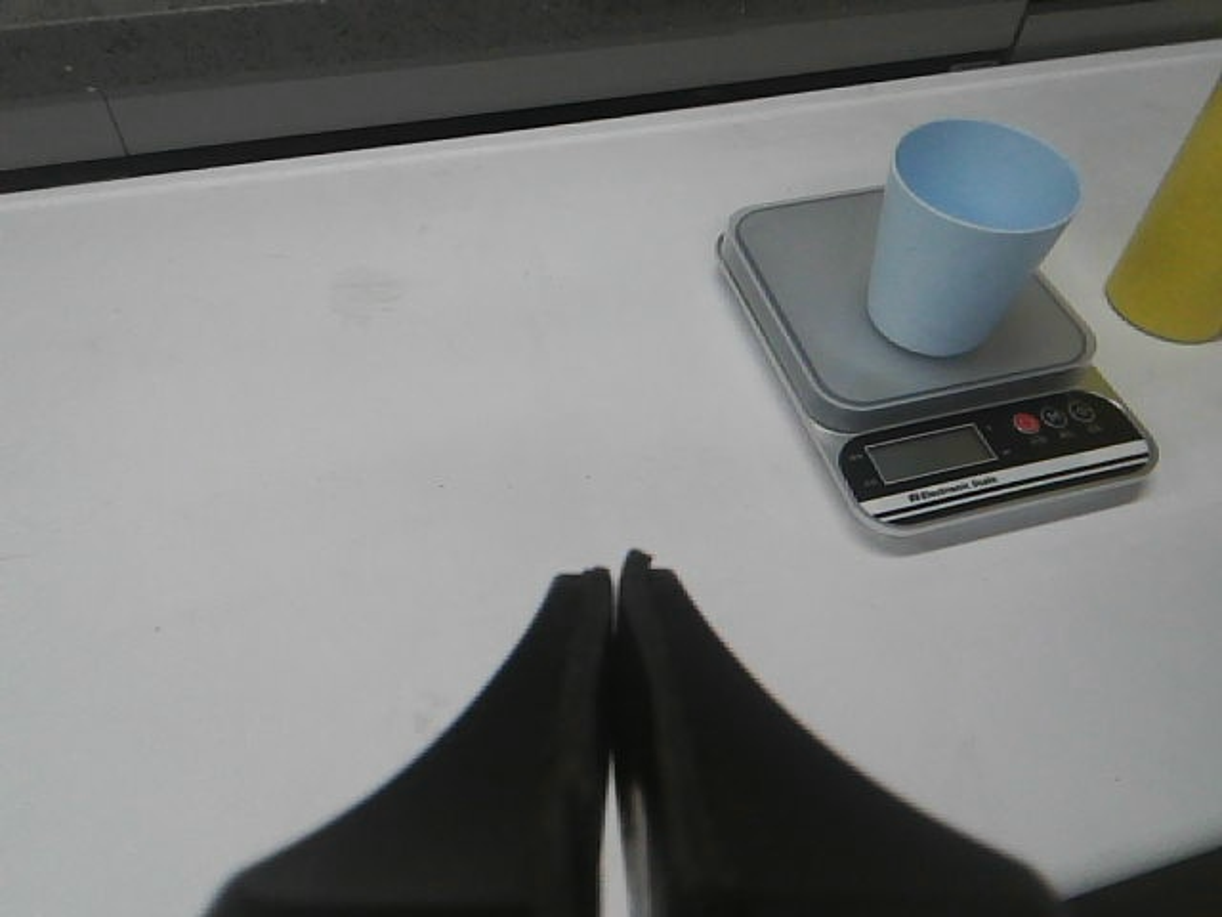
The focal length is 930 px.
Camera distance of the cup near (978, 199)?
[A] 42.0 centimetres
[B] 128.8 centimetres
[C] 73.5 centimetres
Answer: A
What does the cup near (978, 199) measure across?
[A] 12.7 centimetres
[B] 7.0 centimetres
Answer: B
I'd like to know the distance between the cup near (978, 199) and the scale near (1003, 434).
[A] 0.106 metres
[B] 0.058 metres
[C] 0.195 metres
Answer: A
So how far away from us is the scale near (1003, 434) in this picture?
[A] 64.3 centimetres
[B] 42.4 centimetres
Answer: B
